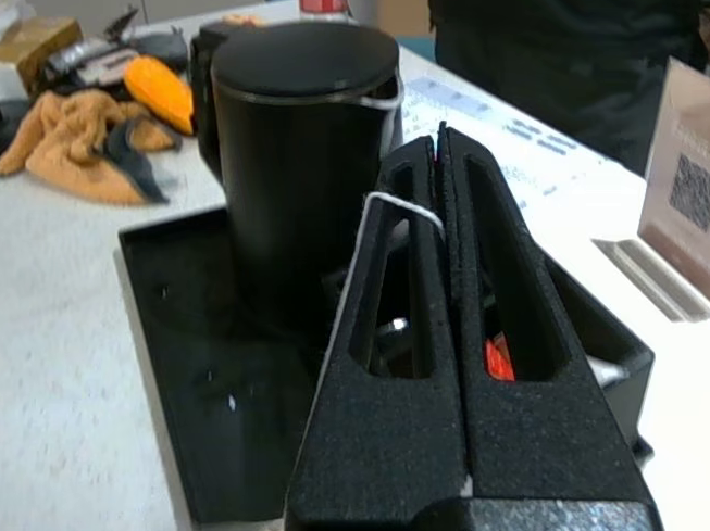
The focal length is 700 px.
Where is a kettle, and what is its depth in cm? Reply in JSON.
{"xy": [302, 150], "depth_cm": 41.7}
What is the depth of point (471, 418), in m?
0.074
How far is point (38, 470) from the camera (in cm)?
41.5
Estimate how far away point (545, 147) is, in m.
0.713
